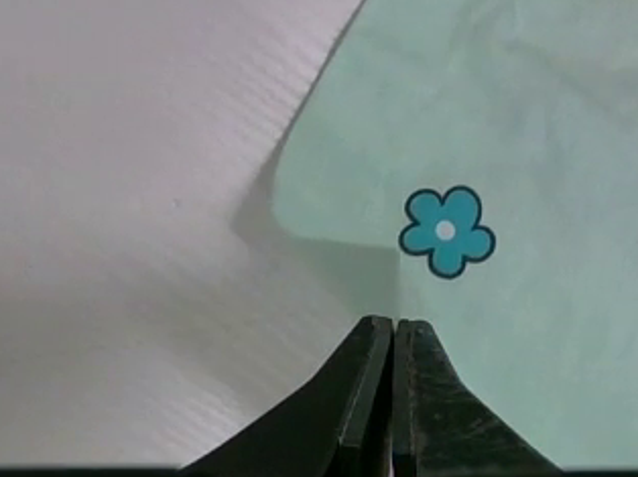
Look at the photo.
point (88, 283) depth from viewpoint	19.0 cm.
viewer distance to point (460, 139)	21.4 cm.
point (131, 98) camera range	18.9 cm.
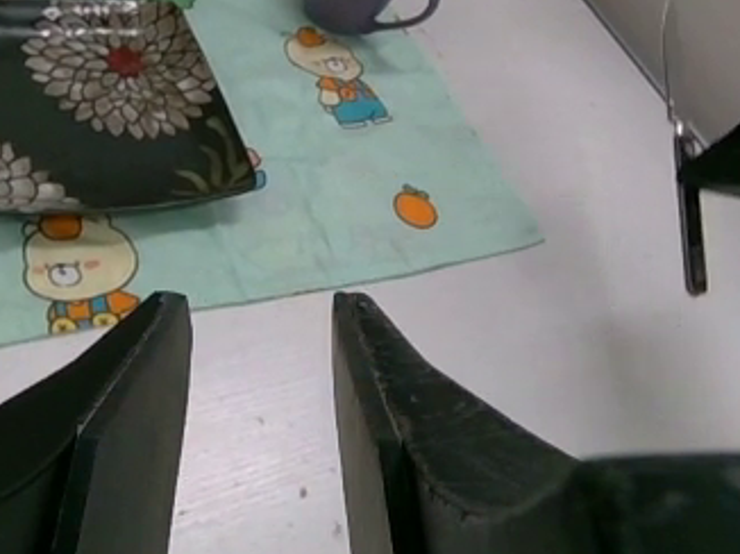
point (278, 552) depth from viewpoint	47.5 cm.
viewer distance to point (46, 207)	50.7 cm.
point (600, 166) camera range	81.3 cm.
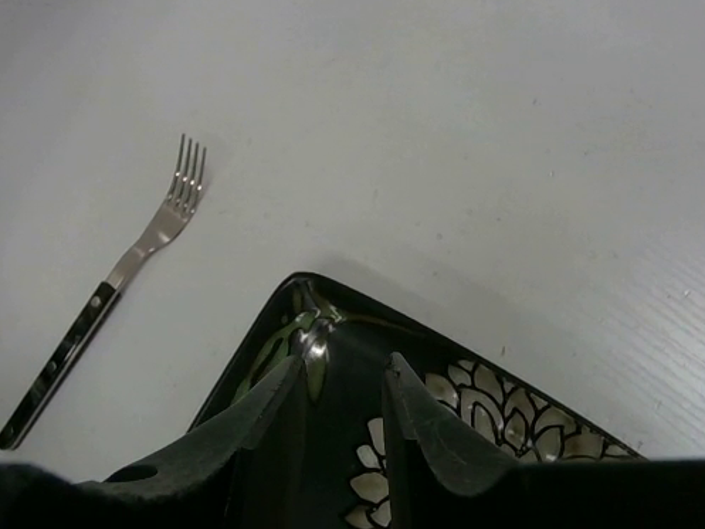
point (412, 234) depth from viewpoint	28.7 cm.
viewer distance to point (481, 39)	30.7 cm.
point (648, 447) camera range	22.4 cm.
